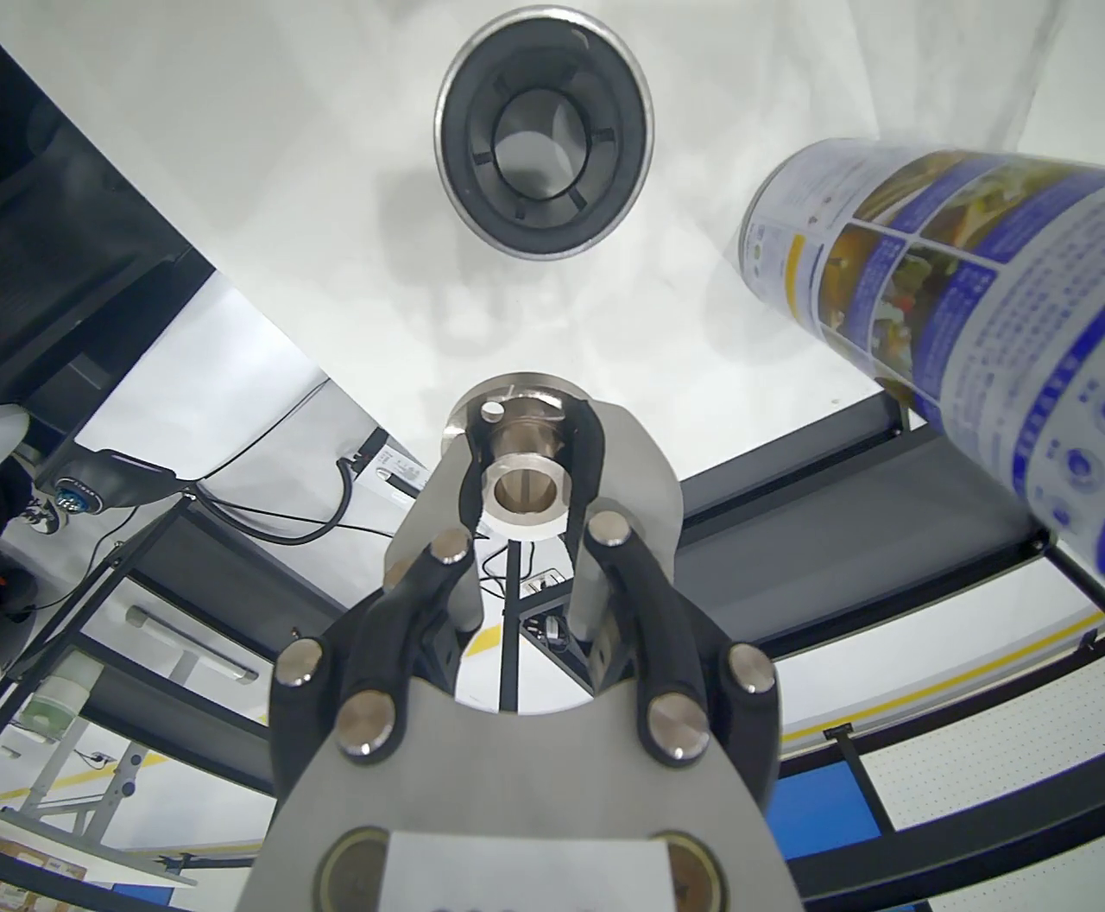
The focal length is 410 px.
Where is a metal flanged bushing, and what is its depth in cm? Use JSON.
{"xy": [542, 115], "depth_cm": 14.4}
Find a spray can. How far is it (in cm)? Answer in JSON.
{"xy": [953, 274], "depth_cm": 7.6}
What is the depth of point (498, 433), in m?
0.12
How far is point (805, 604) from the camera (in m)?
0.65
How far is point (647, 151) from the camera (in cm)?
9.4
